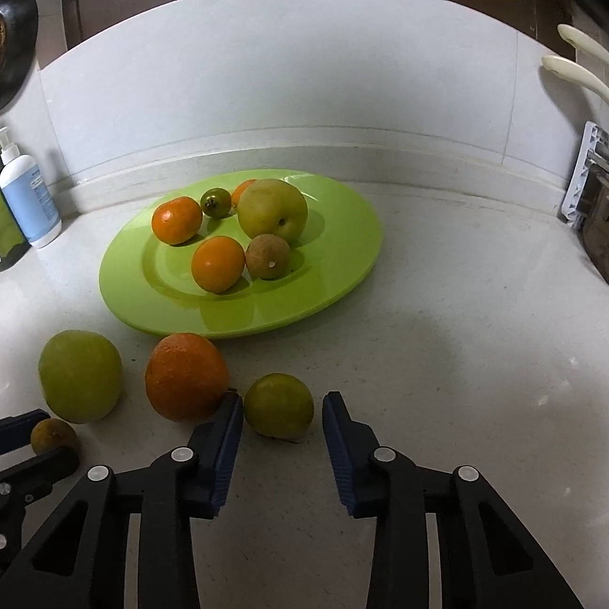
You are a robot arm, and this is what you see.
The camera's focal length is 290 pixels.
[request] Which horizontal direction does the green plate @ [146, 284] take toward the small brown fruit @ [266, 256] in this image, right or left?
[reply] Right.
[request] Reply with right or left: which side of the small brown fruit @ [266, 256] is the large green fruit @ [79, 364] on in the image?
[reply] Left.
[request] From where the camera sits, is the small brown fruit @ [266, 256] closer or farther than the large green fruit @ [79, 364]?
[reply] Farther.
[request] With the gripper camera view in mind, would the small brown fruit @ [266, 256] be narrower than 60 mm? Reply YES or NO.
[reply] YES.
